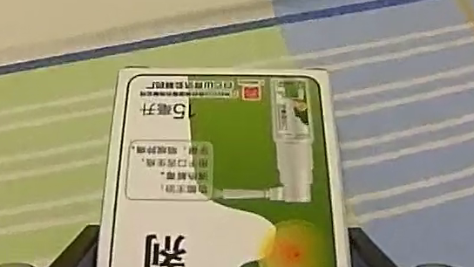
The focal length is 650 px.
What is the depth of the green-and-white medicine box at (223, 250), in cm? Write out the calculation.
True size: about 5.2 cm
Edges: (103, 250), (350, 250)
Size in the image = 350 - 103 = 247 px
Depth = focal length * true size / size in the image = 650 * 5.2 / 247 = 13.7 cm
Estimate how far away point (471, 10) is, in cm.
22.0
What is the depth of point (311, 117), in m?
0.154
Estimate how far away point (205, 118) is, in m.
0.154
